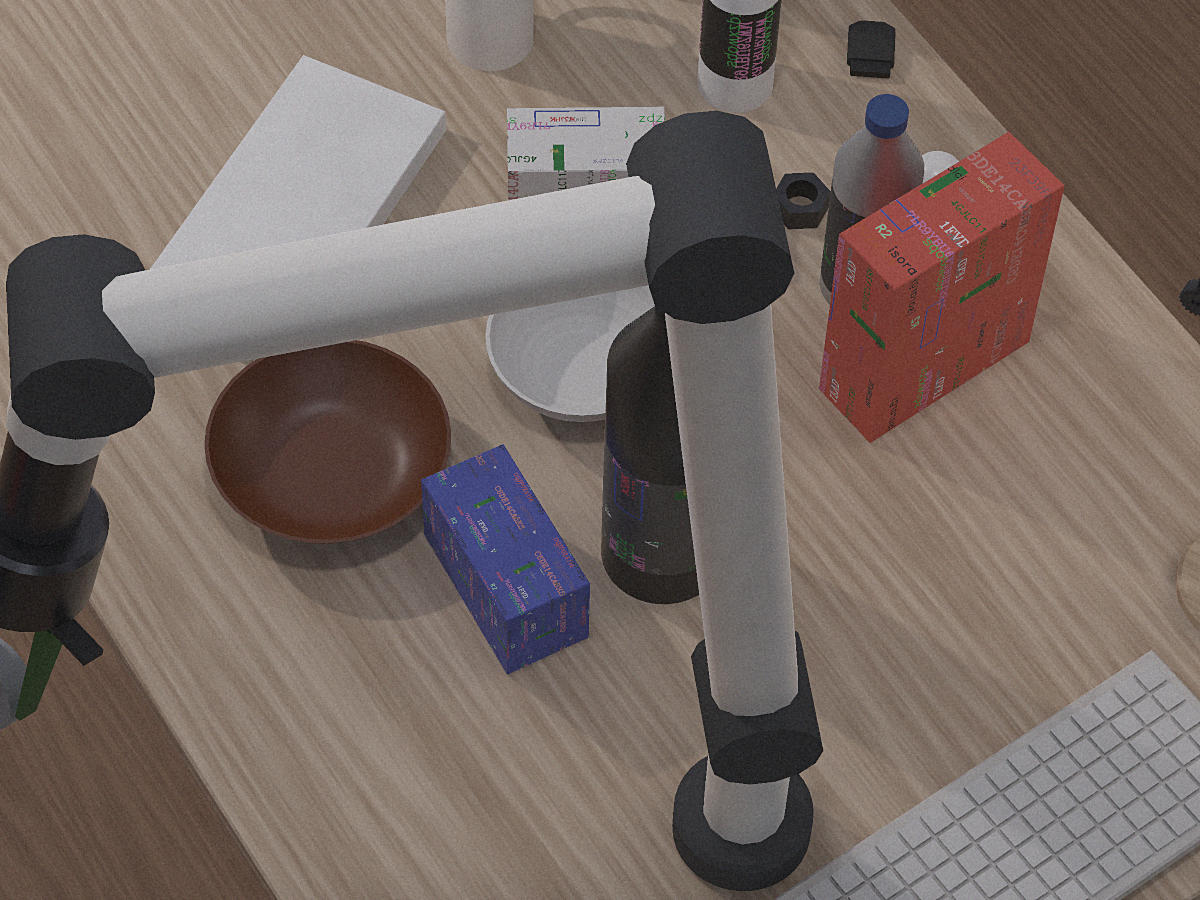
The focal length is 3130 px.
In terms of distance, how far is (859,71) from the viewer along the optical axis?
8.108 feet

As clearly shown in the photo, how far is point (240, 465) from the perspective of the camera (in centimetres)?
225.0

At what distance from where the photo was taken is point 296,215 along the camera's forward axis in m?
2.364

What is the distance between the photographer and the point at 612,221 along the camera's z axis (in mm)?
1517

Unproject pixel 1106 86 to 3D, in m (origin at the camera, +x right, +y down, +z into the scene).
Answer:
(0.591, -0.424, 3.652)

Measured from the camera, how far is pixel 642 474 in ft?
6.815

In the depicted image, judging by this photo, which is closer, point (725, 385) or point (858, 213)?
point (725, 385)

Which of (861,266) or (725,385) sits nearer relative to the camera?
(725,385)

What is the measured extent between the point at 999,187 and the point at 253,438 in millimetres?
564

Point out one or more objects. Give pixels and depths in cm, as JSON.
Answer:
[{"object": "nut", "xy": [806, 190], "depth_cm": 240.5}]

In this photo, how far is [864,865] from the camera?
2.082 metres

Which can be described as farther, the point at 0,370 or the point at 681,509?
the point at 0,370

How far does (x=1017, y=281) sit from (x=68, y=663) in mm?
1322

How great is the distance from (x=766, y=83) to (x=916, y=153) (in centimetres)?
24.1

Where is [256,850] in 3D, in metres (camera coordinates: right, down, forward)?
(-0.230, 0.269, 2.100)

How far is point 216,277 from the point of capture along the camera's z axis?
1553mm

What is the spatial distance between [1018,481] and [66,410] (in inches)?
35.59

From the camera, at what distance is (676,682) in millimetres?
2176
